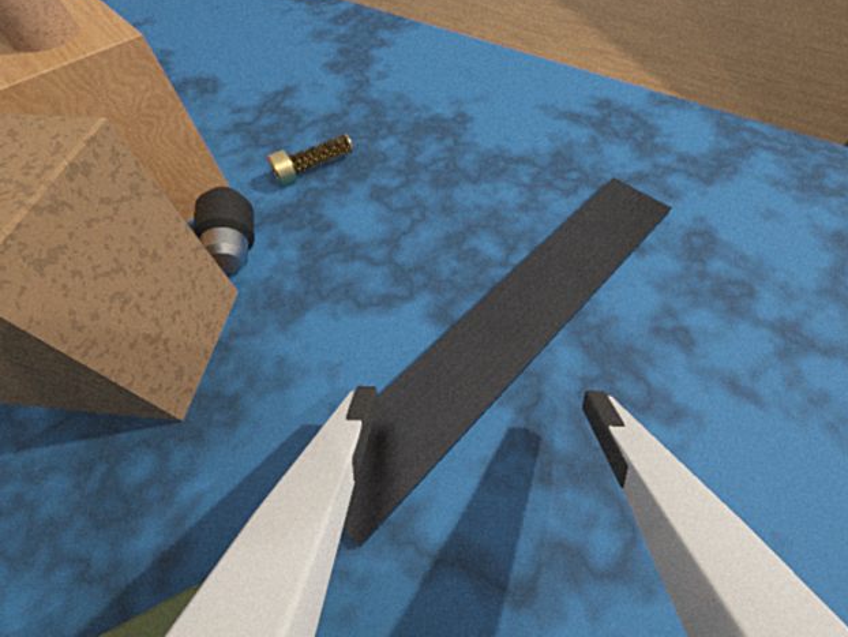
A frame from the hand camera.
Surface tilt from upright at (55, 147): 90°
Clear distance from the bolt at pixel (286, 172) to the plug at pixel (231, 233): 2 cm
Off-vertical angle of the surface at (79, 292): 0°
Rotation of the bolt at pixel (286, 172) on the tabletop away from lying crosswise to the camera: 30°
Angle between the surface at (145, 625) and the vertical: 89°
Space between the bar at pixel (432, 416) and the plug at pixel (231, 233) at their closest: 8 cm
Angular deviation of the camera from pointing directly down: 31°
